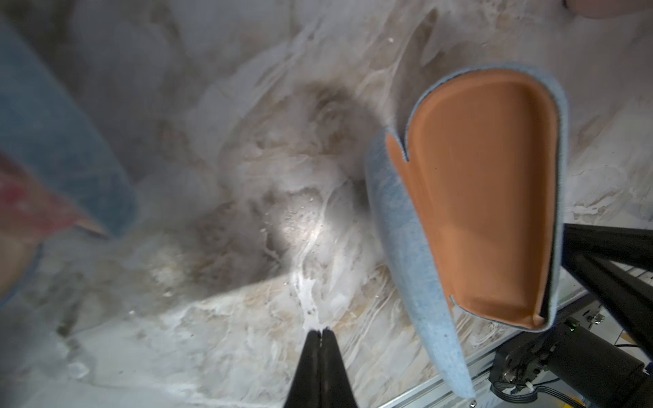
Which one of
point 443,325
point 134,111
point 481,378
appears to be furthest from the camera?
point 481,378

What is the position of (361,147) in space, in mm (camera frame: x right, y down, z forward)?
(19, -30, 112)

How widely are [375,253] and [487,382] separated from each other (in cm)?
26.0

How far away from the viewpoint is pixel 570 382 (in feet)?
0.871

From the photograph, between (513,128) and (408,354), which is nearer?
(513,128)

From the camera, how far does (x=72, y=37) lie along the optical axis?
66 millimetres

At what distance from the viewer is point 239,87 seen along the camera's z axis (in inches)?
3.36

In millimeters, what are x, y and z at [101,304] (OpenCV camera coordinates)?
(-88, 35, 92)

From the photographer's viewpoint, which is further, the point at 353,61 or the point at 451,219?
the point at 451,219

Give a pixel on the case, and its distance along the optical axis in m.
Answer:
(480, 198), 0.111 m

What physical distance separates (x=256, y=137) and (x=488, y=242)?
0.416 feet

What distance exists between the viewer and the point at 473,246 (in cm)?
12.8

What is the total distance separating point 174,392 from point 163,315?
0.046 m

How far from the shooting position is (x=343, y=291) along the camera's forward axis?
138 millimetres

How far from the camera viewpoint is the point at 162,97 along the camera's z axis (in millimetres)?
78

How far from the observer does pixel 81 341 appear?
9.3 centimetres

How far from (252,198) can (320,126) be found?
0.137 ft

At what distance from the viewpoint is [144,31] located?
0.071 metres
